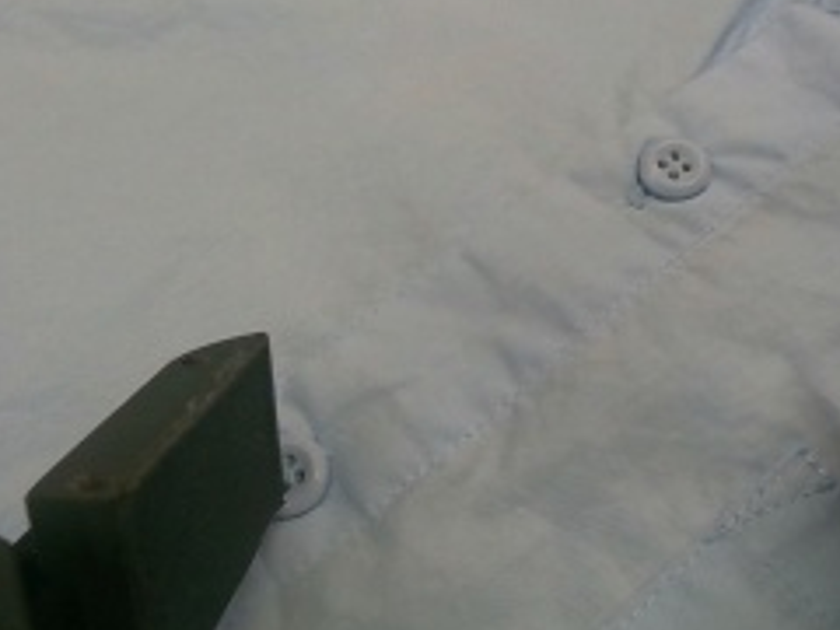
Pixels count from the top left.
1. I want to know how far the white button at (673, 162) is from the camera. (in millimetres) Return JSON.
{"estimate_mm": 120}
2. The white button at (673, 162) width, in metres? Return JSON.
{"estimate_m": 0.012}
